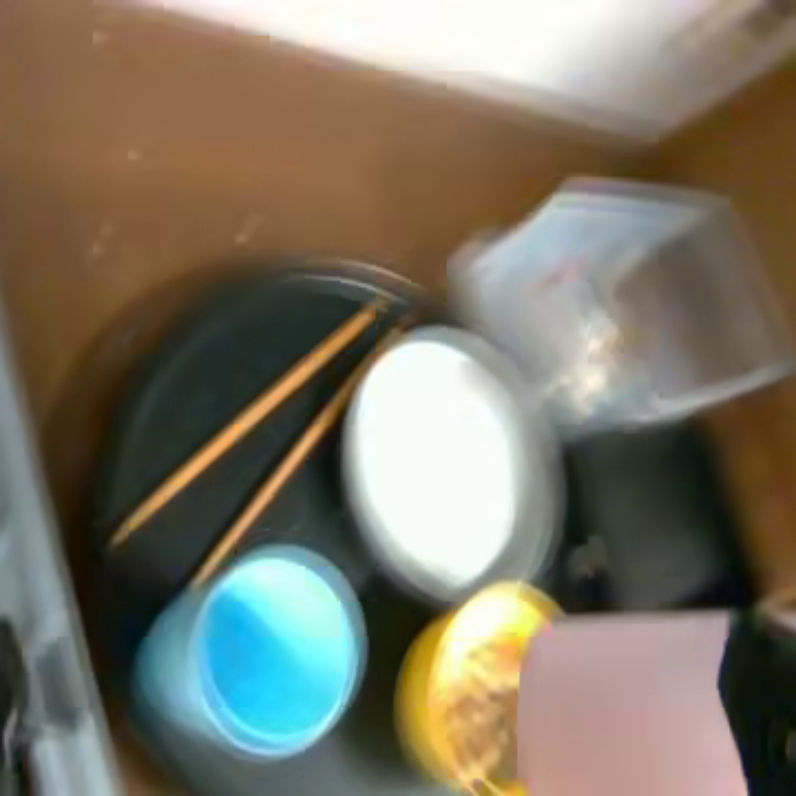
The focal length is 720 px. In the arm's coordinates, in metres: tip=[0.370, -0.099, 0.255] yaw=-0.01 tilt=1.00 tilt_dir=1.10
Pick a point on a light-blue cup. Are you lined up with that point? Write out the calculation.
Light-blue cup: pixel (250, 660)
Spot straight below the gripper: (55, 676)
Error right in the image ≈ 0.102 m
Error up in the image ≈ 0.011 m
Image right, in the arm's axes = (cos(yaw), sin(yaw)) = (cos(-0.01), sin(-0.01)) = (1.000, -0.010)
Image up, in the arm's axes = (-sin(yaw), cos(yaw)) = (0.010, 1.000)
Move = error right × image right + error up × image up = 0.102 × (1.000, -0.010) + 0.011 × (0.010, 1.000) = (0.102, 0.010) m
Target = tip + move = (0.370, -0.099) + (0.102, 0.010) = (0.472, -0.089) m
Distance to move = √(0.102² + 0.010²) = 0.102 m
Lined up (within 0.02 m)? 0.102 ≥ 0.02, so no
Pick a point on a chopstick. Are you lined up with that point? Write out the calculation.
Chopstick: pixel (363, 319)
Spot straight below the gripper: (55, 676)
Error right in the image ≈ 0.191 m
Error up in the image ≈ 0.244 m
Image right, in the arm's axes = (cos(yaw), sin(yaw)) = (cos(-0.01), sin(-0.01)) = (1.000, -0.010)
Image up, in the arm's axes = (-sin(yaw), cos(yaw)) = (0.010, 1.000)
Move = error right × image right + error up × image up = 0.191 × (1.000, -0.010) + 0.244 × (0.010, 1.000) = (0.193, 0.242) m
Target = tip + move = (0.370, -0.099) + (0.193, 0.242) = (0.563, 0.143) m
Distance to move = √(0.193² + 0.242²) = 0.310 m
Lined up (within 0.02 m)? 0.310 ≥ 0.02, so no
